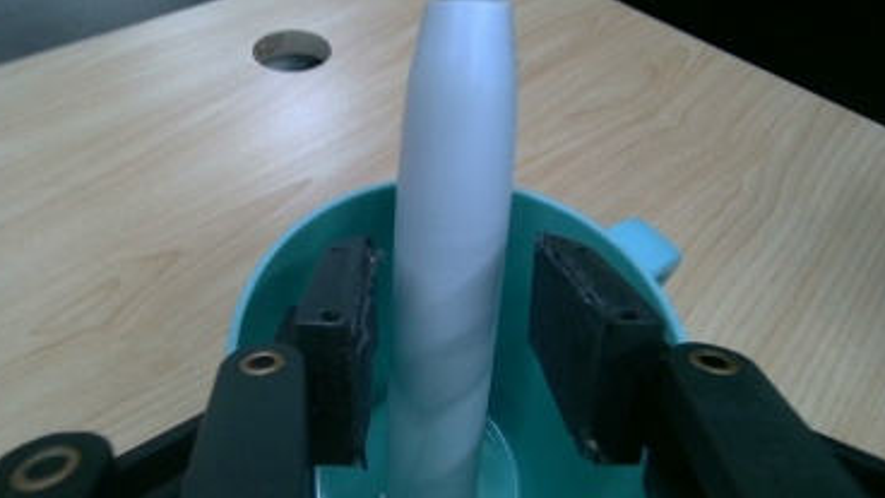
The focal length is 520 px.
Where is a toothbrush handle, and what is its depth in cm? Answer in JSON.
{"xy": [455, 200], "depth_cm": 9.1}
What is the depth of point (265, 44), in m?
0.336
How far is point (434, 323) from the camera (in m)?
0.092
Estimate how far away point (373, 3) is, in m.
0.380
